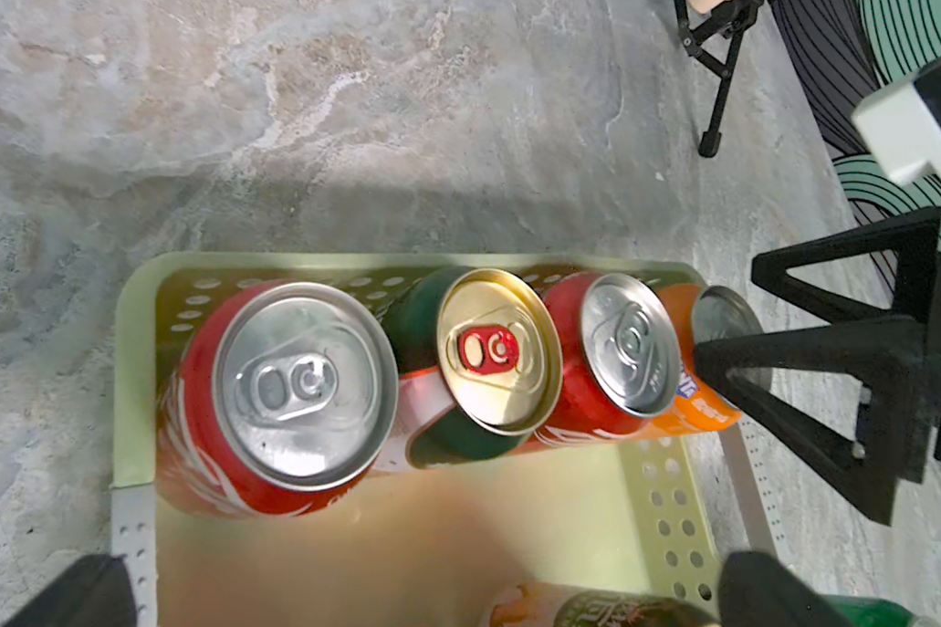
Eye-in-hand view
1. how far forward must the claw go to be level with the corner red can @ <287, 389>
71 mm.
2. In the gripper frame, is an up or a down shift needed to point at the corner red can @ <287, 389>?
Down.
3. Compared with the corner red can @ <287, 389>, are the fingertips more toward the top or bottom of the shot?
Bottom.
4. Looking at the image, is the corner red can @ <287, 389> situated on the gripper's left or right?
Left.
